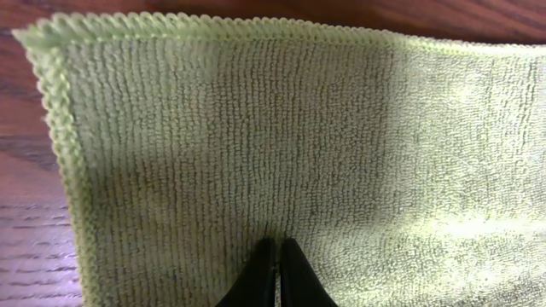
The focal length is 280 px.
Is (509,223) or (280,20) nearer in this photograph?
(280,20)

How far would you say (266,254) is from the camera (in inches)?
3.15

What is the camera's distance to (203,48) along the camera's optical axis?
0.081m

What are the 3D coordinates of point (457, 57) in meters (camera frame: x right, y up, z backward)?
(0.072, 0.038, -0.108)

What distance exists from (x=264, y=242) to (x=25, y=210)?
0.226ft

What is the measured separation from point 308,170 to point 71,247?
7.6 centimetres

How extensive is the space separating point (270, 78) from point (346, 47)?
2.9cm

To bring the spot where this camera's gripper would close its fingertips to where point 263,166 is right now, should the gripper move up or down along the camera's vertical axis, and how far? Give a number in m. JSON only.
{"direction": "up", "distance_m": 0.029}

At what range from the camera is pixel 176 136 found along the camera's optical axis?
0.273ft

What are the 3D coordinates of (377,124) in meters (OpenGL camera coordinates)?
(0.038, 0.011, -0.102)

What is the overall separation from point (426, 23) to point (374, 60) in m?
0.031

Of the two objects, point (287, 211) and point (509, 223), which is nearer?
point (287, 211)

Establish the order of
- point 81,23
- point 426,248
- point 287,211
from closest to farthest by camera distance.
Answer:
point 81,23 < point 287,211 < point 426,248

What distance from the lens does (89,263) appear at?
0.264ft

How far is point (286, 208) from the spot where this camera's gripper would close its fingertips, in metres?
0.016

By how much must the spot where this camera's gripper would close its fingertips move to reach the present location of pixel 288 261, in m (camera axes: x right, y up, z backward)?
(0.005, 0.005, 0.020)

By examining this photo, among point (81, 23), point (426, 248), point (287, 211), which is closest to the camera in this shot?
point (81, 23)

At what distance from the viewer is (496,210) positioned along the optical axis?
127 millimetres

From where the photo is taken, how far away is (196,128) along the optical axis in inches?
3.32

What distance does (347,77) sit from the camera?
96 mm

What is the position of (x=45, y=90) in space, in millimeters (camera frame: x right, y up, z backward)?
(-59, 16, -71)

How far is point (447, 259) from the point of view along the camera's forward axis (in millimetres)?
123

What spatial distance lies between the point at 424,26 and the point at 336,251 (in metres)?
0.094

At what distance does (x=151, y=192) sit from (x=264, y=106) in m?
0.044

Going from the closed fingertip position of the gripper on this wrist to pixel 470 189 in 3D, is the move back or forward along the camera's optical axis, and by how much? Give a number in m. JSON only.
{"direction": "forward", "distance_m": 0.025}

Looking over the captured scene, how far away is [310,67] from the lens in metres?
0.092
